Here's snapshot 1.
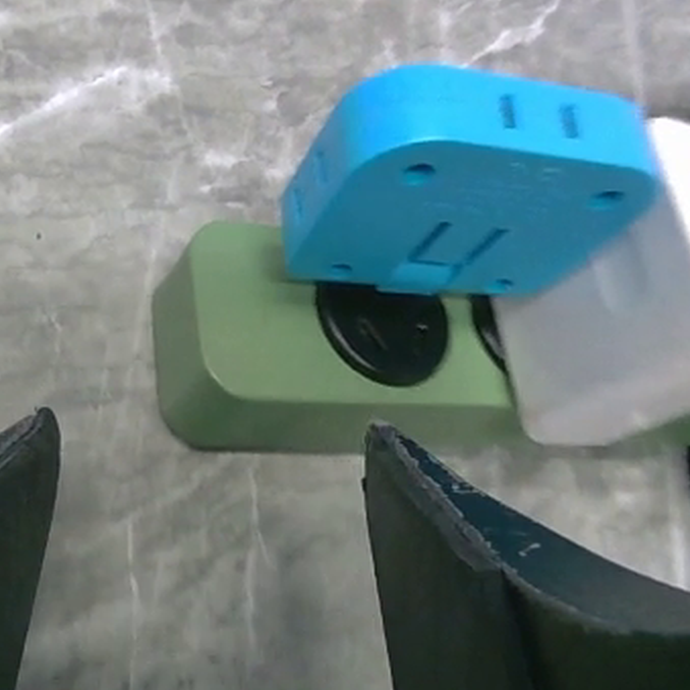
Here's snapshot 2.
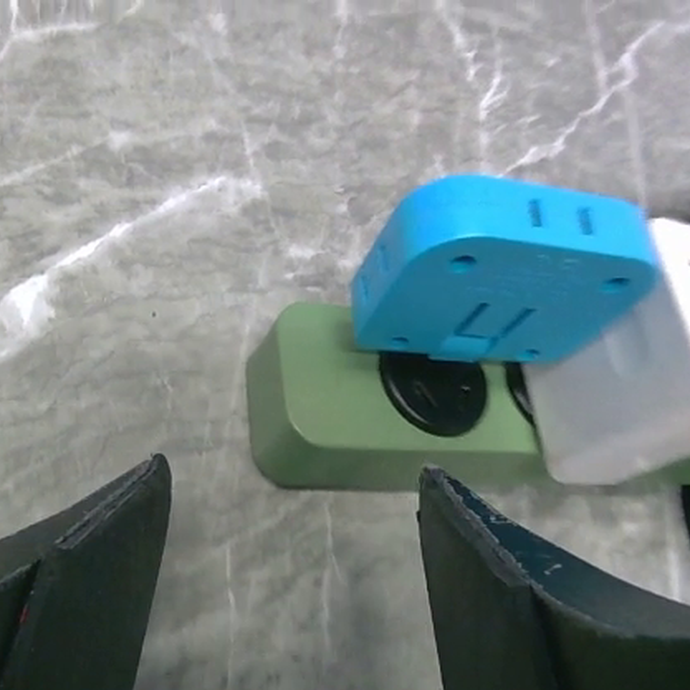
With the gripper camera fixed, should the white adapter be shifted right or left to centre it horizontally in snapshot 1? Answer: Left.
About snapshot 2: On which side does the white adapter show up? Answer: Right.
